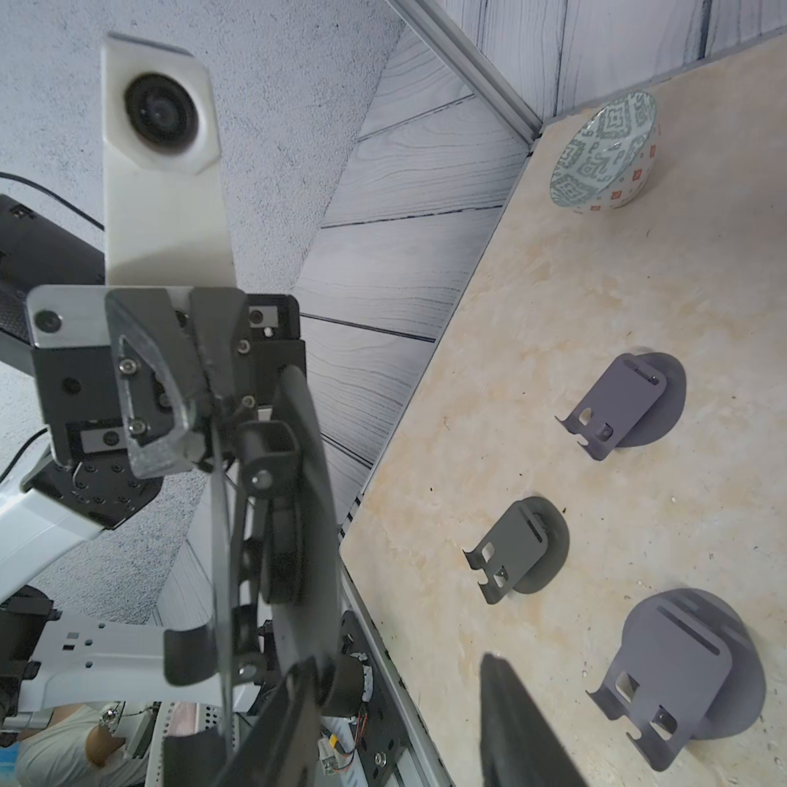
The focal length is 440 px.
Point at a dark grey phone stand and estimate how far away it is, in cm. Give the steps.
Position in the image: (683, 681)
Edge pixels: (631, 720), (741, 622)
Span in pixels = sqrt((741 - 631)^2 + (720 - 622)^2) = 147 px
Physical span ≈ 9.0 cm
Distance from the camera = focal length * physical span / span in pixels = 440 * 9.0 / 147 = 26.9 cm
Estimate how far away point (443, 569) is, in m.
0.498
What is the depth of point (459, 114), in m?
0.663
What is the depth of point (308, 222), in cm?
62.6
